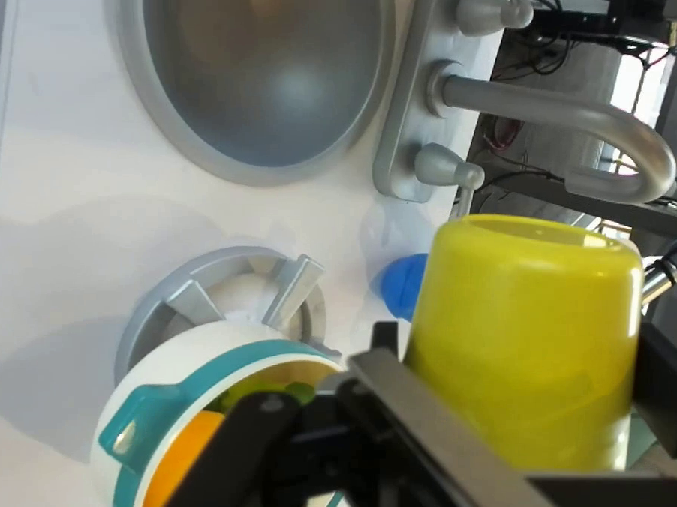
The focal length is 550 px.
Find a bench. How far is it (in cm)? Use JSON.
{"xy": [57, 143], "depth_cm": 22.9}
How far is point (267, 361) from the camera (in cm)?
24.3
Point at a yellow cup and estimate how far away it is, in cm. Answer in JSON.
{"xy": [525, 322], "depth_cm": 11.9}
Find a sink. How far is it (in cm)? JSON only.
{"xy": [267, 83], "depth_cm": 30.2}
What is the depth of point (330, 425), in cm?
11.2
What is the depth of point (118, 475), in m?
0.223
